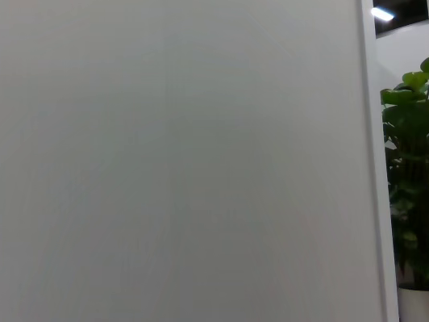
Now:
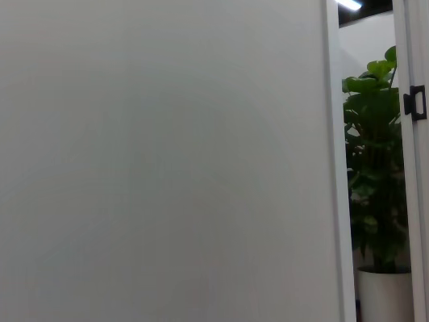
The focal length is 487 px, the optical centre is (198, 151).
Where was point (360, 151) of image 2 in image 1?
[398, 164]
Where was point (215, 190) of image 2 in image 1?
[255, 206]
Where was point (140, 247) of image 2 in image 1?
[182, 264]
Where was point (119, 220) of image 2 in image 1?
[161, 238]
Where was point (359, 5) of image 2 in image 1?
[391, 16]
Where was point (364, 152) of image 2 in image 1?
[401, 166]
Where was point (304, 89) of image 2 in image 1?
[342, 103]
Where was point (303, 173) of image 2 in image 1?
[343, 188]
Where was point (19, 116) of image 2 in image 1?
[66, 136]
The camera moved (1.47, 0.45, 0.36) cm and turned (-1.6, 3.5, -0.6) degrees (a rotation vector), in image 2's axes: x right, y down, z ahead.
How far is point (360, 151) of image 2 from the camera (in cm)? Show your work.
Match in image 1: (398, 164)
Lens distortion: small
With the camera's turn undone = (398, 164) rotated by (1.6, -3.5, 0.6) degrees = (364, 152)
Shift in x = 364 - 360 = 4 px, too small to triangulate
Depth by eye ≈ 255.5 cm
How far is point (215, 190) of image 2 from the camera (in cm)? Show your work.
Match in image 1: (255, 206)
Lens distortion: small
With the camera's turn undone = (255, 206) rotated by (1.6, -3.5, 0.6) degrees = (224, 192)
Shift in x = 224 - 215 = 9 px, too small to triangulate
Depth by eye ≈ 79.8 cm
